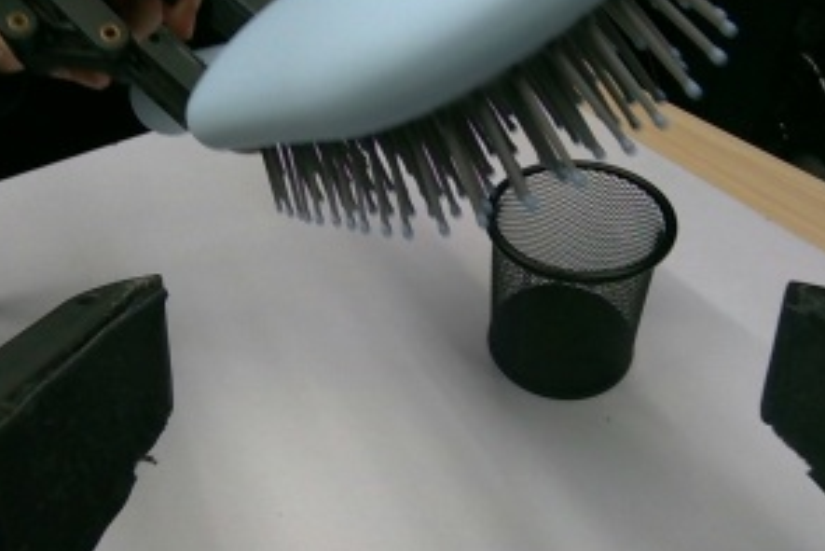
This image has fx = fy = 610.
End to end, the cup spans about 0.124 m.
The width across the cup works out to 0.073 m.
